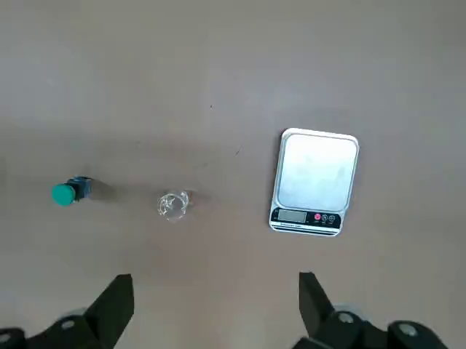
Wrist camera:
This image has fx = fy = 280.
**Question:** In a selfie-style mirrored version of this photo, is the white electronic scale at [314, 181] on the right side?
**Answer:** no

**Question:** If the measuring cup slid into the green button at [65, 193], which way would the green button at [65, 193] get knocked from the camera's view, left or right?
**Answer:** left

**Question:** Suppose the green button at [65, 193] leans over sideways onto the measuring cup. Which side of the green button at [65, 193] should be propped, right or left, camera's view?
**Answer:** right

